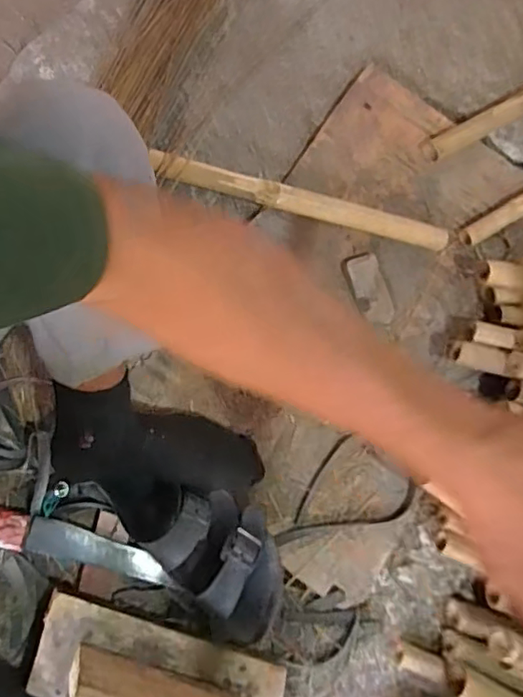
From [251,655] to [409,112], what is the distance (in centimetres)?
74.6

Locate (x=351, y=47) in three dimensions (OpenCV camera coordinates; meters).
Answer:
(0.134, -0.475, 0.870)

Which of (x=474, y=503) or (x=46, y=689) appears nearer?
(x=474, y=503)

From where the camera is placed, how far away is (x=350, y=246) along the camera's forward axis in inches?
32.70

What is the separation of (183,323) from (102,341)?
199mm

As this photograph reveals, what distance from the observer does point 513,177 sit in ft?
2.999

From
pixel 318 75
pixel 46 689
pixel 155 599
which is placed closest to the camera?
pixel 46 689

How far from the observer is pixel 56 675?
25.94 inches

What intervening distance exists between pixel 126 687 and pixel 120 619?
0.082 meters

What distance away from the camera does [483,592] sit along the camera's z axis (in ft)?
2.607

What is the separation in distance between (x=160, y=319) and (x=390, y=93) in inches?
28.23

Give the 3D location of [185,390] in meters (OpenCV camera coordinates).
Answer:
(-0.107, 0.044, 0.752)

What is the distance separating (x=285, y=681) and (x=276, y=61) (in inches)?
31.48

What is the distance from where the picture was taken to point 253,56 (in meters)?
0.823

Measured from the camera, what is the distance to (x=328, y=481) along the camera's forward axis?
0.787 metres

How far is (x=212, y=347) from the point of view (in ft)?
1.061

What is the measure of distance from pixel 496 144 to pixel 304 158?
0.986 ft

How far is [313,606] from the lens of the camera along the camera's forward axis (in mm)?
775

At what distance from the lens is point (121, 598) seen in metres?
0.716

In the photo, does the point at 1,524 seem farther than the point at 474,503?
Yes

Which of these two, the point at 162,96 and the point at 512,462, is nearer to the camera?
the point at 512,462

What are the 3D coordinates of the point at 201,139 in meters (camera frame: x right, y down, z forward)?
(-0.090, -0.306, 0.786)

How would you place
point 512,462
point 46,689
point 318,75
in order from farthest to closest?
point 318,75 → point 46,689 → point 512,462
